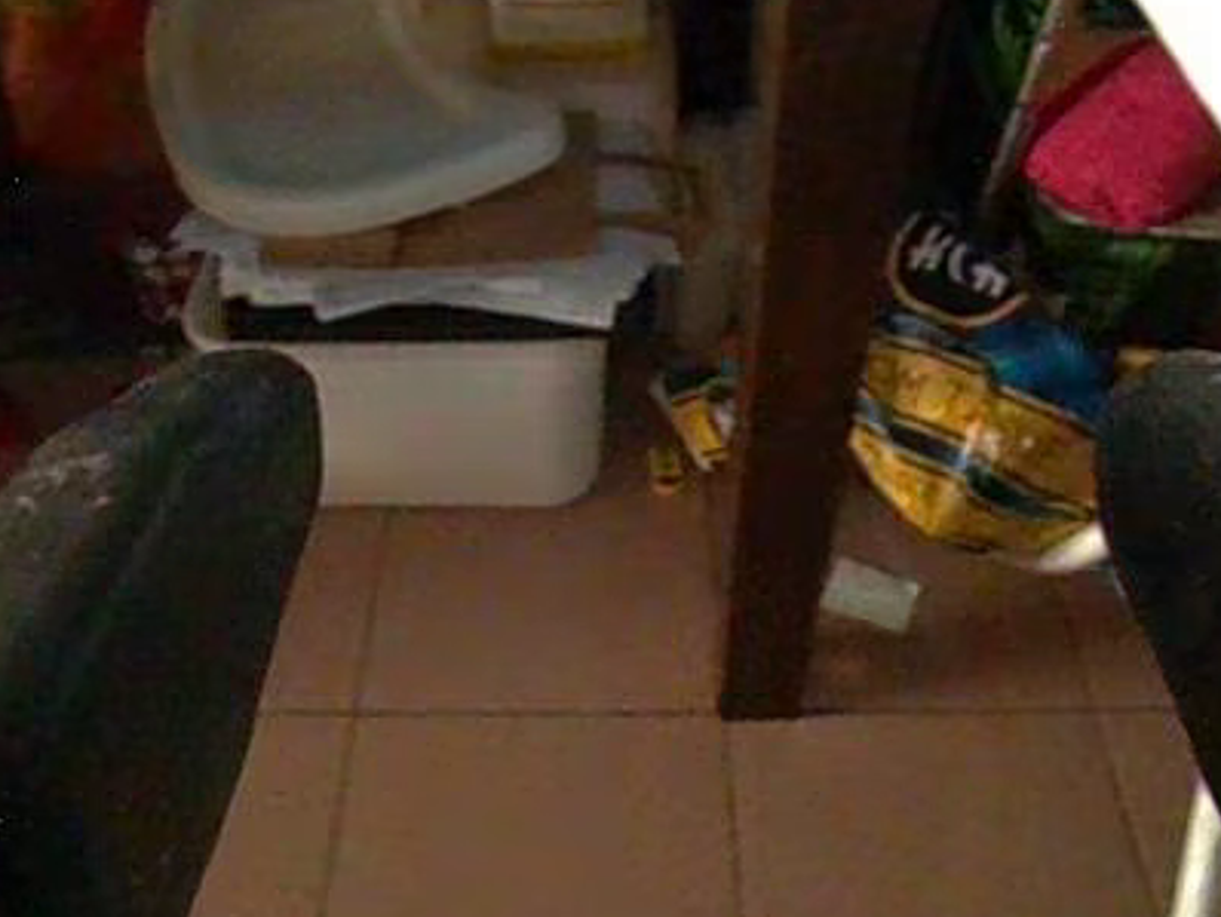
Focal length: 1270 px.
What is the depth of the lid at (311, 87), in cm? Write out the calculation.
True size ≈ 26.0 cm
Opposite edges: (152, 92), (483, 82)
Apparent size = √((483 − 152)² + (92 − 82)²) = 331 px
Distance from the camera = focal length × true size ÷ apparent size = 1270 × 26.0 ÷ 331 = 99.8 cm
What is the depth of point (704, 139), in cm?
104.0
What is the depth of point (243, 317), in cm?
93.5
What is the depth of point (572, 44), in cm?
105.4
